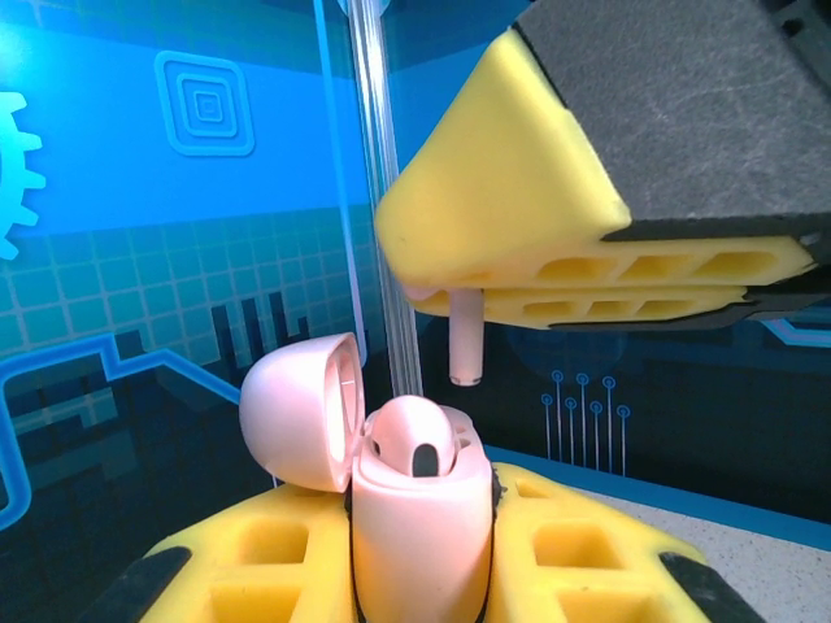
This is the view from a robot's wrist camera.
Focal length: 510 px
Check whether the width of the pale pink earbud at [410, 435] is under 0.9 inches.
yes

